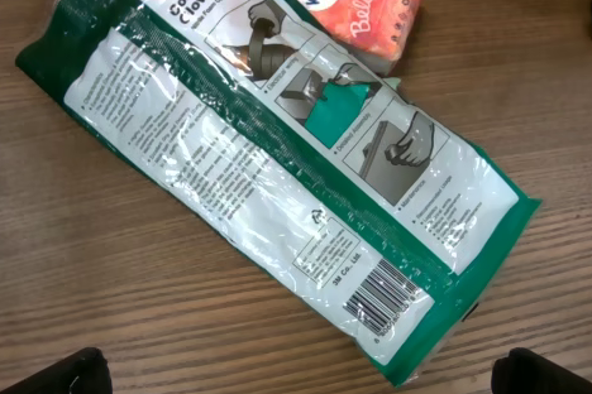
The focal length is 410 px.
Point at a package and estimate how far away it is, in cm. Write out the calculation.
Position in the image: (371, 208)
Edge pixels: (209, 222), (347, 55)
Size in the image = √((347 - 209)² + (222 - 55)²) = 217 px
Actual size ≈ 11.9 cm
Distance from the camera = focal length · actual size / size in the image = 410 · 11.9 / 217 = 22.5 cm
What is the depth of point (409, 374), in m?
0.239
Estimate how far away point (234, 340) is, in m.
0.251
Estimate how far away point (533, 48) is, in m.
0.292
